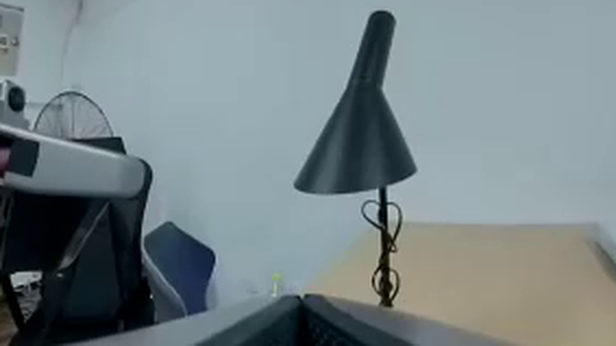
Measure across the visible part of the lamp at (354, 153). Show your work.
Physical size ≈ 11.2 cm
Endpoints: (315, 148), (414, 163)
Size in pixels = √((414 − 315)² + (163 − 148)²) = 100 px
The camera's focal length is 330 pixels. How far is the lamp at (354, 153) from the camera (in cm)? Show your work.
Depth = focal length × physical size ÷ size in pixels = 330 × 11.2 ÷ 100 = 37.0 cm
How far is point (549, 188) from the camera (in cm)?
97.9
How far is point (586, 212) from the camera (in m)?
0.916
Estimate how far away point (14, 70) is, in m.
1.971
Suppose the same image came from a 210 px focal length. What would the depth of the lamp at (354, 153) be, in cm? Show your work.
Depth = focal length × physical size ÷ size in pixels = 210 × 11.2 ÷ 100 = 23.5 cm
